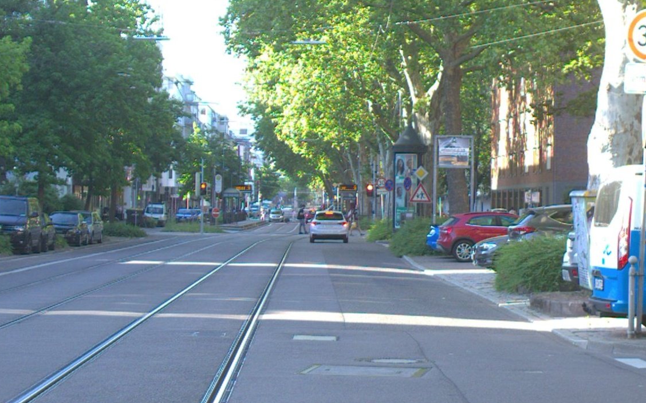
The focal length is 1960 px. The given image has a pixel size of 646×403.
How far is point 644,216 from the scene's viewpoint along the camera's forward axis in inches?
905

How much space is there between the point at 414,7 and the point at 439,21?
1198 cm

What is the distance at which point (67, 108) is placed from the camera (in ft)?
255

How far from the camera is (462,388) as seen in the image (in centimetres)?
1642

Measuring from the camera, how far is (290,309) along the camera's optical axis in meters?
28.7

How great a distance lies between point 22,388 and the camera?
1601 centimetres

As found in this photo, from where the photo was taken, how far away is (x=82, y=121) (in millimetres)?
77617

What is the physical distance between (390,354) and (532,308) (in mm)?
10742

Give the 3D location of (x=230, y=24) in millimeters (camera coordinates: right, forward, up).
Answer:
(-3456, 73498, 6577)

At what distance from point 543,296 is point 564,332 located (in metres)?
8.65

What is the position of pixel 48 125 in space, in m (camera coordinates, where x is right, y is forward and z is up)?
(-10.66, 76.54, 2.94)

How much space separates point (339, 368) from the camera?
1846 centimetres

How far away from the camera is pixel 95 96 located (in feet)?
253

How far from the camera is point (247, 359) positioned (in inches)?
786

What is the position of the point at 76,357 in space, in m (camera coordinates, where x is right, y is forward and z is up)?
(-2.44, 19.43, -1.54)
